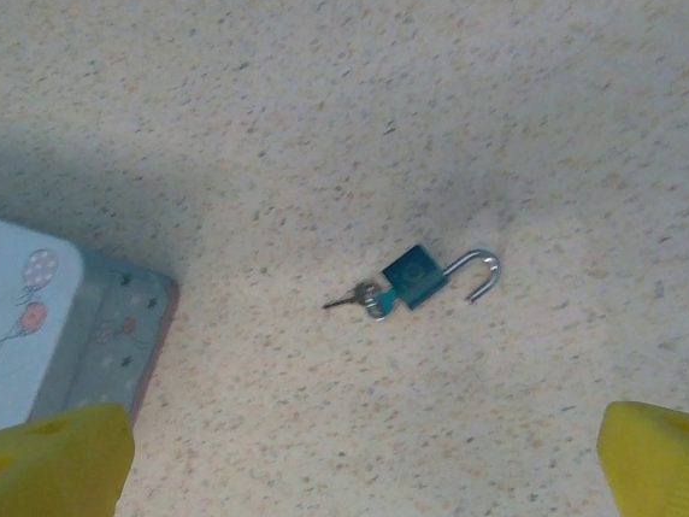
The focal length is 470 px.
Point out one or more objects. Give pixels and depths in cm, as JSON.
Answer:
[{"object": "key", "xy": [358, 299], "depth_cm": 24.0}, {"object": "padlock", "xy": [414, 276], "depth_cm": 22.5}]

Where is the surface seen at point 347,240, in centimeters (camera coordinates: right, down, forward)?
(0.2, -1.0, 24.8)

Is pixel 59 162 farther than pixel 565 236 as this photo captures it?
Yes

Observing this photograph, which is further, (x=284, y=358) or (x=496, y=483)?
(x=284, y=358)

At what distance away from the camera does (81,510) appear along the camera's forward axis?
81 mm

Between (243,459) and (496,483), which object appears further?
(243,459)

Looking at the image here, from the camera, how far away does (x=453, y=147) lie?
0.246m

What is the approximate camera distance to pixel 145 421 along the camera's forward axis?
25.1 centimetres

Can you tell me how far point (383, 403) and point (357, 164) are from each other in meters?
0.125

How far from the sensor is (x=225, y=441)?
240 mm

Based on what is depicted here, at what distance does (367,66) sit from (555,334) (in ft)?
0.576

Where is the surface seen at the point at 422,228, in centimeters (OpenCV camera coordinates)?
(4.0, -1.5, 24.1)

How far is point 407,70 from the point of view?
10.30 inches

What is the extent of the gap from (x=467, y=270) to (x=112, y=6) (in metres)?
0.294

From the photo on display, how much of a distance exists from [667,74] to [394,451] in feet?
0.758

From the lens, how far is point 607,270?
0.217 m

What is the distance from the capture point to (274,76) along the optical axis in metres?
0.279

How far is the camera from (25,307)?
192mm
